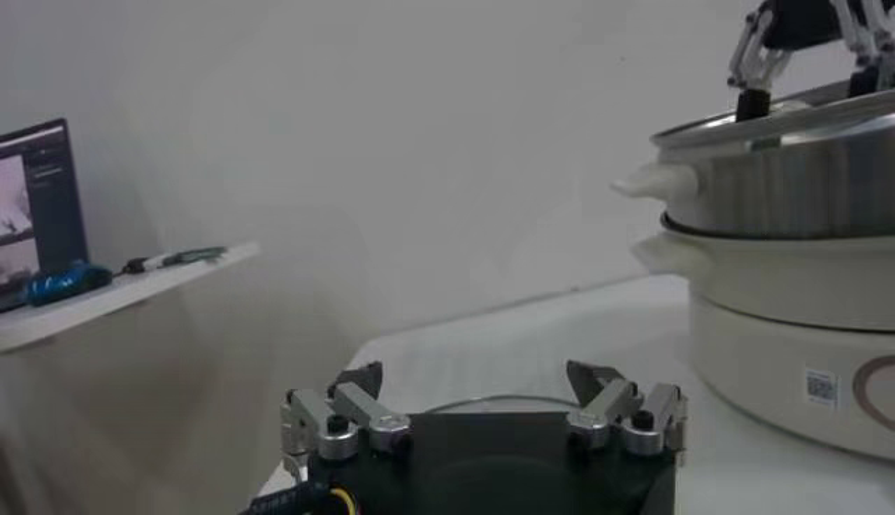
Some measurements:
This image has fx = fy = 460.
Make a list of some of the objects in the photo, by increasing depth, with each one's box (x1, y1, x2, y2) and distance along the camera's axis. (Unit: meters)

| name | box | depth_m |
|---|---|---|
| stainless steel steamer pot | [614, 84, 895, 239] | 0.246 |
| white electric cooker | [614, 84, 895, 459] | 0.273 |
| round glass plate | [425, 395, 580, 414] | 0.455 |
| blue computer mouse | [22, 262, 113, 306] | 0.473 |
| laptop | [0, 119, 88, 311] | 0.673 |

